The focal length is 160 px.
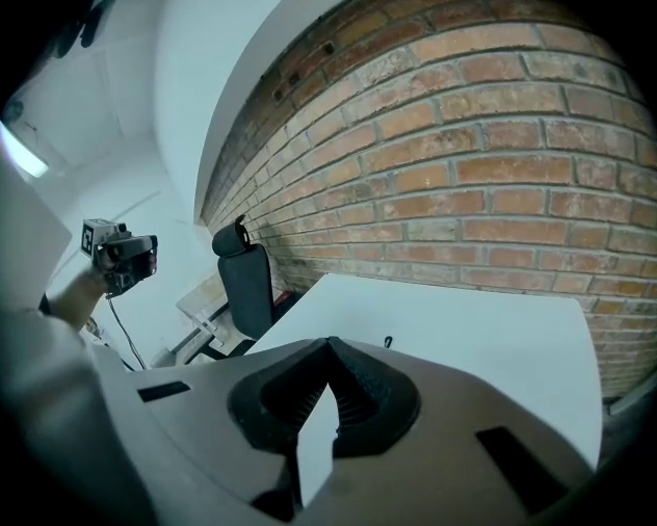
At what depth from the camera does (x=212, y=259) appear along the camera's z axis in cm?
209.3

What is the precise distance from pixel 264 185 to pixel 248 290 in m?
0.483

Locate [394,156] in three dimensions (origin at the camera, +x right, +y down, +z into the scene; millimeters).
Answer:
(135, -218, 273)

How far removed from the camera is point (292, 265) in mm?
827

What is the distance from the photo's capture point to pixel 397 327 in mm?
330

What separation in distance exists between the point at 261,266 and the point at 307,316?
297mm

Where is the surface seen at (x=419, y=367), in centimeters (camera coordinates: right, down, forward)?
(3.9, 4.5, 5.5)

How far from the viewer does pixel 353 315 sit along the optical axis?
1.354ft

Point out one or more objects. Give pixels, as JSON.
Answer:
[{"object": "brick wall", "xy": [494, 182]}]

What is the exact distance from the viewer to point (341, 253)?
21.18 inches

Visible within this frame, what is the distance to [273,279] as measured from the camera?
116.3 centimetres

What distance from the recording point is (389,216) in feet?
1.181

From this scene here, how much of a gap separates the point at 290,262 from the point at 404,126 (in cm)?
73.2

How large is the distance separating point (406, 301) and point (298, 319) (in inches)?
12.65

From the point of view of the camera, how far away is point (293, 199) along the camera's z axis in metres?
0.527

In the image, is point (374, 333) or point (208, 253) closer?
point (374, 333)

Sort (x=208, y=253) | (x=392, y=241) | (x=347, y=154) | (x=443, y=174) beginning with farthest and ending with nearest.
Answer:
(x=208, y=253)
(x=392, y=241)
(x=347, y=154)
(x=443, y=174)

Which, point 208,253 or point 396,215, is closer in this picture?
point 396,215
